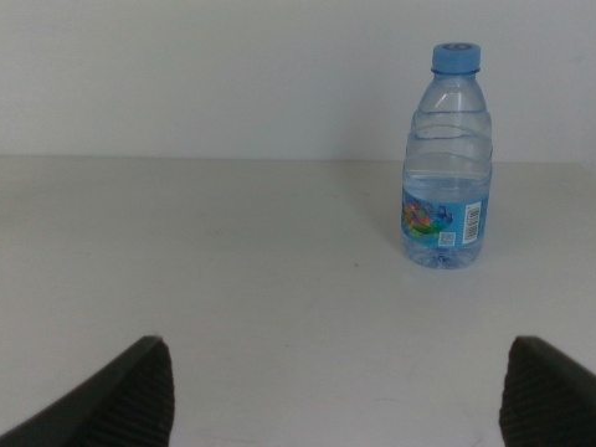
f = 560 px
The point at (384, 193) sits 57.4 cm from the camera.
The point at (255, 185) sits 59.9 cm from the camera.
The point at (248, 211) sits 54.7 cm from the camera.
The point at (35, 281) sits 45.4 cm from the camera.
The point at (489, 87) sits 59.2 cm from the camera.
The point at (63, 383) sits 35.5 cm from the camera.
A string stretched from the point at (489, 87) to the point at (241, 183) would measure 28.3 cm.
